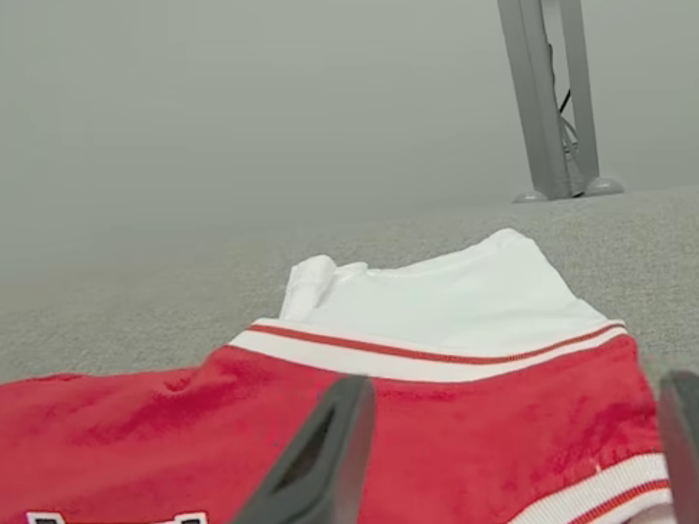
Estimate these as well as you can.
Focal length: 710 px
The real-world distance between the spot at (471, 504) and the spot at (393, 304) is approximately 11.5 cm.
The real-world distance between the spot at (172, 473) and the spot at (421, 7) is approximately 49.7 cm.
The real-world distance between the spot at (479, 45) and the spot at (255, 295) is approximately 37.6 cm.
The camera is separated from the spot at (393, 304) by 29.5 cm.
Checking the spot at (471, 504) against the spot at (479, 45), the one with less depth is the spot at (471, 504).
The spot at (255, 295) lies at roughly 36.9 cm from the camera.
